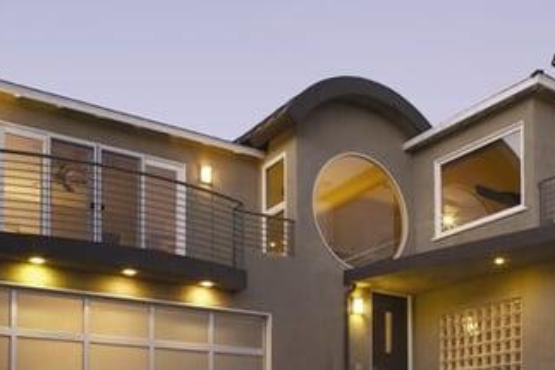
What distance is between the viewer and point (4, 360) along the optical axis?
40.0 ft

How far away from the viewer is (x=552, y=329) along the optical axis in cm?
1336

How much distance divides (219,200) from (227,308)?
83.0 inches

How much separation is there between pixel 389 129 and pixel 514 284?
428 centimetres

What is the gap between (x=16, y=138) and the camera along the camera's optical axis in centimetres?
1409

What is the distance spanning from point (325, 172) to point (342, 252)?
1390 millimetres

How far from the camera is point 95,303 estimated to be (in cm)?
1312

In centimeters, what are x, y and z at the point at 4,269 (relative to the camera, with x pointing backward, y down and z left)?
(-1224, 109, 351)

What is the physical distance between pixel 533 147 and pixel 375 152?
3030 millimetres

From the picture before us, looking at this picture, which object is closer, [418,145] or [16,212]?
[16,212]

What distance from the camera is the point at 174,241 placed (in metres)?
14.8

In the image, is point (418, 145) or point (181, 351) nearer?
point (181, 351)

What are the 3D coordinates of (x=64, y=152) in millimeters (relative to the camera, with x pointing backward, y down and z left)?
(-14521, -489, 3231)

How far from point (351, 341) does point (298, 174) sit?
2890 mm

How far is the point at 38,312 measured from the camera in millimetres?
12607

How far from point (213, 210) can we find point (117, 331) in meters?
2.84

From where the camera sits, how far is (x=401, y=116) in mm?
17138

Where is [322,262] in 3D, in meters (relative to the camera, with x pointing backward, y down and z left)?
(-15.47, 1.27, -0.74)

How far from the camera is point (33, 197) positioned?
1360 cm

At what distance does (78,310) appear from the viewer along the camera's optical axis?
12949 millimetres
